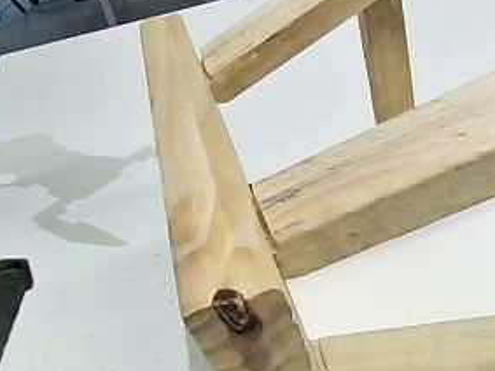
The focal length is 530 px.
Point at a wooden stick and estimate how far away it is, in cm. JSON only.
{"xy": [238, 308], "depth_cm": 12.2}
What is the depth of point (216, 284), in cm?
12.5
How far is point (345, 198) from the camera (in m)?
0.148
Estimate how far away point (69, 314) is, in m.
0.322
